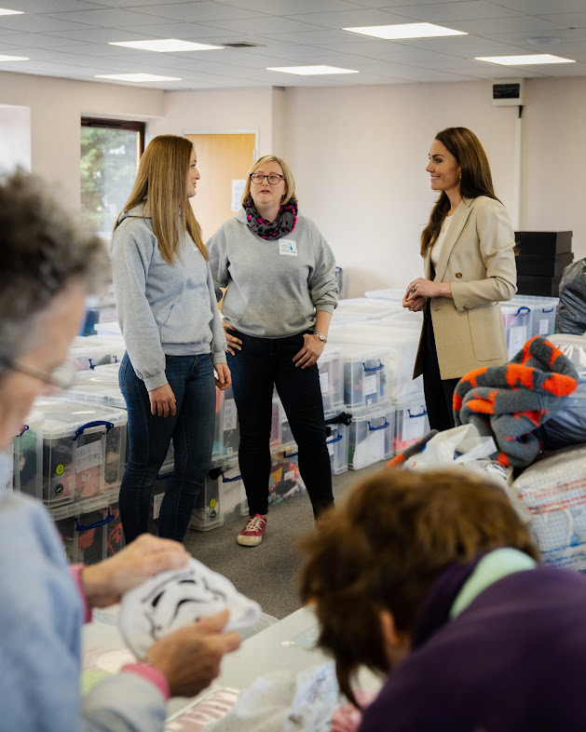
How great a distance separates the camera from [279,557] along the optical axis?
10.9ft

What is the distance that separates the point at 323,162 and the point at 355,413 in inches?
185

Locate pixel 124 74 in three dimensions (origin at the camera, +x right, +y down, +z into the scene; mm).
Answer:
(-1525, -2633, 7773)

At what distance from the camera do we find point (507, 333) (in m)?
5.18

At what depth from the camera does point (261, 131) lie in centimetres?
852

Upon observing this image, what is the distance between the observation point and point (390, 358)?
454cm

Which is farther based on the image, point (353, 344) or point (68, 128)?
point (68, 128)

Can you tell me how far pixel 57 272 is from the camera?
0.79m

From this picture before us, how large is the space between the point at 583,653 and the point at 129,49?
635 centimetres

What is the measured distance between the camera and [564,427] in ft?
6.66

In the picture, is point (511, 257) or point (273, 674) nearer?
point (273, 674)

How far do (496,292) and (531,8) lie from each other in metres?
2.29

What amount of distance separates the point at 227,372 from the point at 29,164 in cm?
575

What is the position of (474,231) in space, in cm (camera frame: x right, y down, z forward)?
(65, -48, 306)

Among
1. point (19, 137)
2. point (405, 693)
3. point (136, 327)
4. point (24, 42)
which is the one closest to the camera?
point (405, 693)

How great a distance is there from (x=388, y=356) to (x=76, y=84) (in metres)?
5.21

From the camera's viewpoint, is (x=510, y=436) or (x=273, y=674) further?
(x=510, y=436)

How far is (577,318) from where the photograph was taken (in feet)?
10.6

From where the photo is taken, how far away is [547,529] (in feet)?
5.89

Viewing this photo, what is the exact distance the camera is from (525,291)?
6160 millimetres

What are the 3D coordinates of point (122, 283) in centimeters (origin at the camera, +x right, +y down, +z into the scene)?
(-51, -25, 256)

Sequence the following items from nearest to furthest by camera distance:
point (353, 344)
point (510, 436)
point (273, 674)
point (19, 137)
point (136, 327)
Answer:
1. point (273, 674)
2. point (510, 436)
3. point (136, 327)
4. point (353, 344)
5. point (19, 137)

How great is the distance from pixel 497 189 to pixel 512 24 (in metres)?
2.63
